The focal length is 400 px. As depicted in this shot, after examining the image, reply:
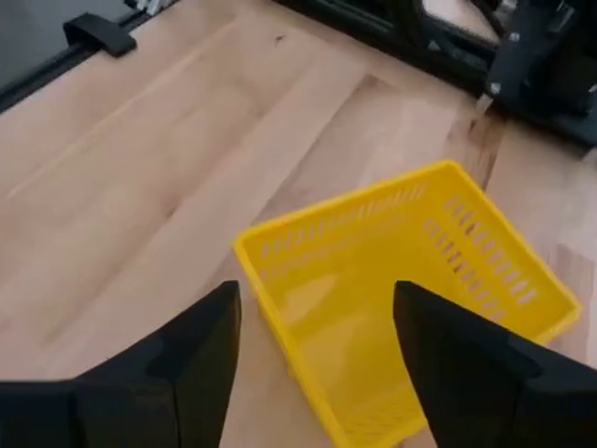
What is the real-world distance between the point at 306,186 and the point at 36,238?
7.05 inches

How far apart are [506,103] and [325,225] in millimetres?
251

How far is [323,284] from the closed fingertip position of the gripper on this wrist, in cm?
14.9

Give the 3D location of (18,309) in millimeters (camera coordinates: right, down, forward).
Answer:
(-153, 46, 212)

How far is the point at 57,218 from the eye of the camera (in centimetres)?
24.6

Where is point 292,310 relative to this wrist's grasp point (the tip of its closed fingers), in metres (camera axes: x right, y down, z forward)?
(-0.010, 0.033, 0.134)

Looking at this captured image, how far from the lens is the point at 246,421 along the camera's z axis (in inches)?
8.12

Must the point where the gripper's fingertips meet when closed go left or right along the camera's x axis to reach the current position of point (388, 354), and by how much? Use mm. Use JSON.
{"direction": "right", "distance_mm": 47}

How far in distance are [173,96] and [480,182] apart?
261 mm

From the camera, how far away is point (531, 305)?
23.1 cm

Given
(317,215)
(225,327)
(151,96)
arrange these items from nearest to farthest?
(225,327) < (317,215) < (151,96)

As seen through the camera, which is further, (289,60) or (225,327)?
(289,60)

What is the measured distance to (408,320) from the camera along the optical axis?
97 mm

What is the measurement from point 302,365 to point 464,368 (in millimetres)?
108

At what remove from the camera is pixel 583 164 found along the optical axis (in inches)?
14.88

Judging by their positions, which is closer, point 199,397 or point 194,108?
point 199,397

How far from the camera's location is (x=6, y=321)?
20.8 centimetres

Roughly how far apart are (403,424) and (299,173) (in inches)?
7.43

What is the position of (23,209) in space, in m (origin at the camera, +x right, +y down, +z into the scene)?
(-0.173, -0.009, 0.245)

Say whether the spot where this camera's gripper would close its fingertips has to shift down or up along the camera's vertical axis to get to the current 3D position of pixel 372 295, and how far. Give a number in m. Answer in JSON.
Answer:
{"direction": "down", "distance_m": 0.026}

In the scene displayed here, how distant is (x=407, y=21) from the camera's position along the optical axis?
38.6 cm

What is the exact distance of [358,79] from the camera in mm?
384

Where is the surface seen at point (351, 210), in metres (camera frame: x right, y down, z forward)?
(0.030, -0.008, 0.235)

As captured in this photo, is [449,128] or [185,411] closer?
[185,411]

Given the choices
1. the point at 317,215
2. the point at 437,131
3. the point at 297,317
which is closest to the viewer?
the point at 317,215

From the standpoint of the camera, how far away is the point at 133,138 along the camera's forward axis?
11.50 inches

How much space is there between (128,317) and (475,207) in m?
0.214
